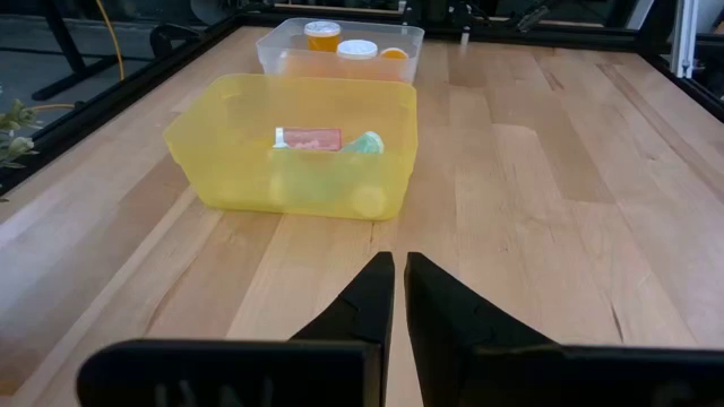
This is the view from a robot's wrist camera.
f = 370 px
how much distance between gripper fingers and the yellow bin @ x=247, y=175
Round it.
0.20 m

